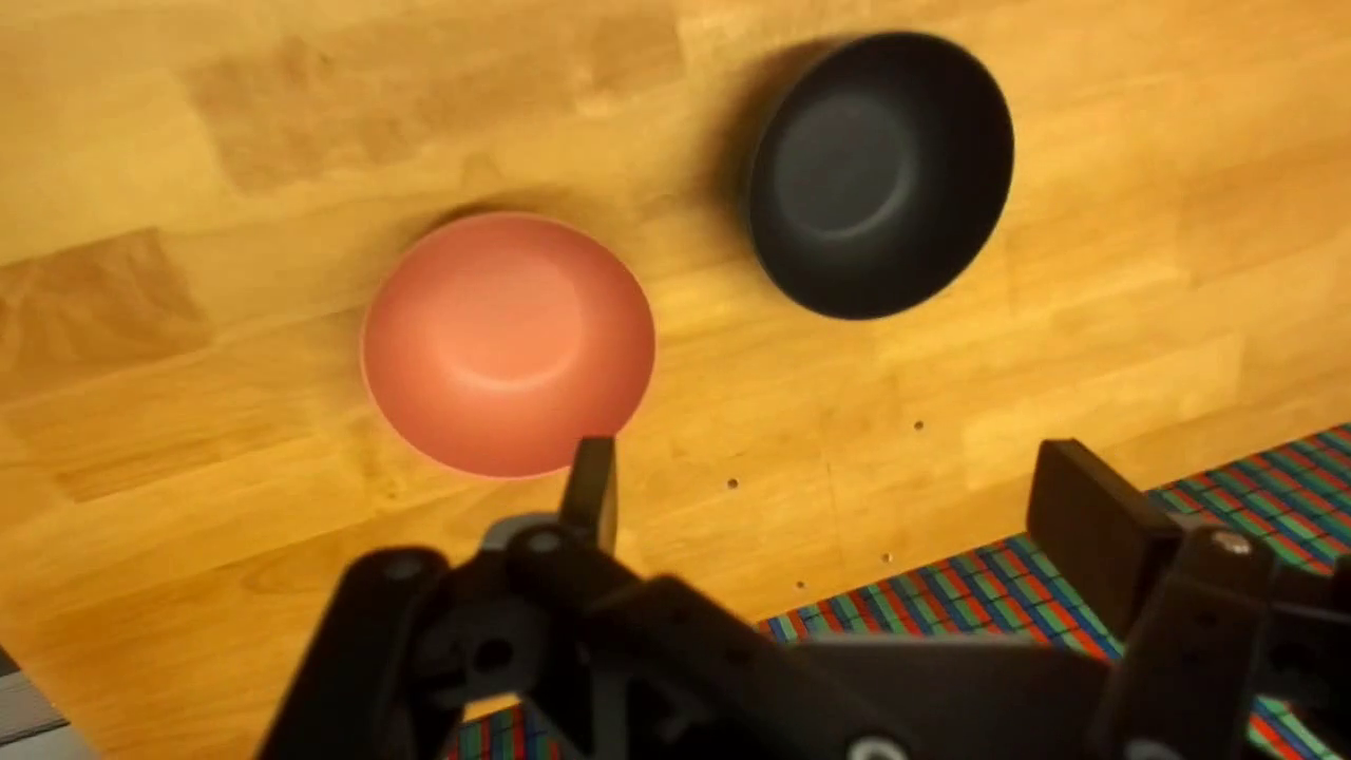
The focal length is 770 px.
- Would turning the camera left reduce the error in centring the black bowl at pixel column 883, row 154?
- no
- Which side of the image centre is crowded by the black bowl at pixel column 883, row 154, left or right?
- right
